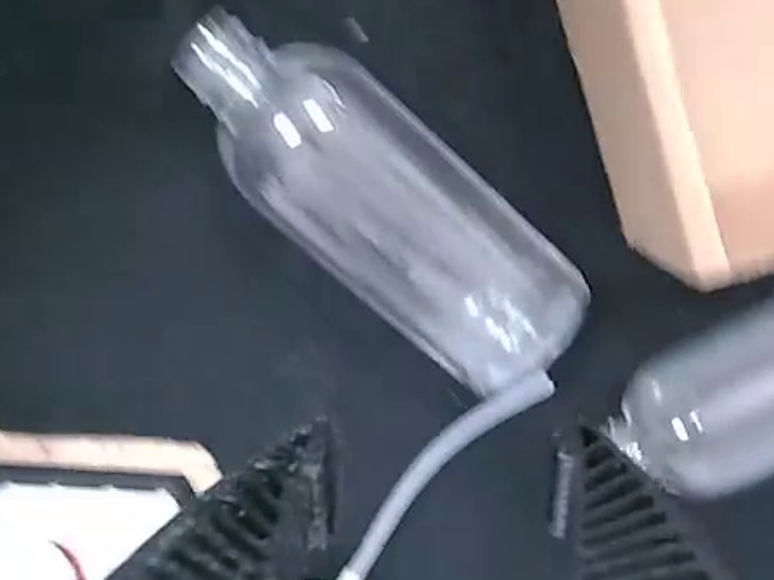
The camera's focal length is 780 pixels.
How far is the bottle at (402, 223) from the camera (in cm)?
19.7
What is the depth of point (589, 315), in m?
0.232
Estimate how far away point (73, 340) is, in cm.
22.4
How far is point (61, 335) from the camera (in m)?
0.223
